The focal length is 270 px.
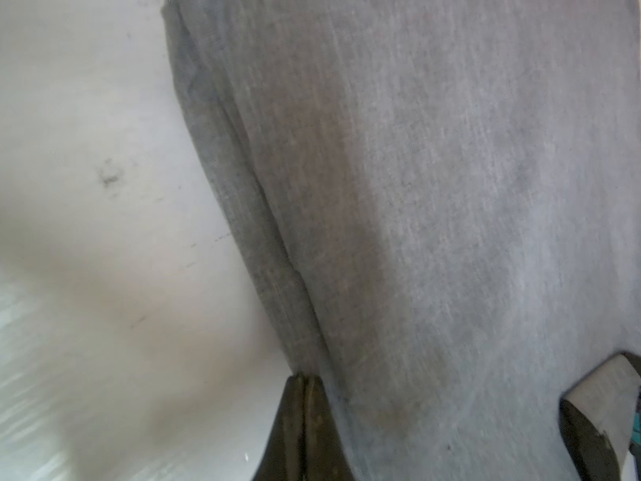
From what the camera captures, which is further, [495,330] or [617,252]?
[617,252]

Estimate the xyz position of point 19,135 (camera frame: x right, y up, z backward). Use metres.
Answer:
(-0.080, 0.026, -0.066)

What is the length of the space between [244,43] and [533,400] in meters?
0.212

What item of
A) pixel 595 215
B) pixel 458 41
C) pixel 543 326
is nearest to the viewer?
pixel 458 41

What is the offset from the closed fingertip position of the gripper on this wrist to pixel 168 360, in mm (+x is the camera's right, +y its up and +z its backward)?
(-45, 13, 9)

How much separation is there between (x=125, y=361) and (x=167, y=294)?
0.022 meters

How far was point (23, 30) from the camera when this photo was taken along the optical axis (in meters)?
0.067

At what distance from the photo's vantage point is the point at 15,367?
0.219 ft

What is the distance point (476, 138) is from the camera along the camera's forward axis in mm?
119

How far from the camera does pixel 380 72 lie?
3.79 inches

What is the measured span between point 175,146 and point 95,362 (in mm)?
67

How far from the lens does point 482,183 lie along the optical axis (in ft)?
0.397

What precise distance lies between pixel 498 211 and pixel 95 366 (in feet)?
0.531

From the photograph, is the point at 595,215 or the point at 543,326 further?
the point at 595,215

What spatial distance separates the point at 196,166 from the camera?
0.089 metres

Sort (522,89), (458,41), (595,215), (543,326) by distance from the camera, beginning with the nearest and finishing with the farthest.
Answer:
(458,41) → (522,89) → (543,326) → (595,215)

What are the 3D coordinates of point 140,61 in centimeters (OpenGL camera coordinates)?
(-5.6, 5.3, -8.0)

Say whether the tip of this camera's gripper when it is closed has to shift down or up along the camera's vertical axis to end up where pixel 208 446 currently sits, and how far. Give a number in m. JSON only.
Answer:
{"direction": "down", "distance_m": 0.019}

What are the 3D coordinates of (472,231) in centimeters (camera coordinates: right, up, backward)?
(6.4, 0.4, -11.8)

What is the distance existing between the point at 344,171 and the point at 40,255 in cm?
9.3

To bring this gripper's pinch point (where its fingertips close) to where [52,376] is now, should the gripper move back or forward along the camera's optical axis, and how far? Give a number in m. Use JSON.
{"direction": "back", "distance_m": 0.025}

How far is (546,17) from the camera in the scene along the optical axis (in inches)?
5.38

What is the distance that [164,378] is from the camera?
8.6 cm

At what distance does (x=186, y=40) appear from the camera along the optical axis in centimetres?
8.5

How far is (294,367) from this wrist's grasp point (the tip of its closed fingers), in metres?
0.011

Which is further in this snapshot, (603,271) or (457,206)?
(603,271)
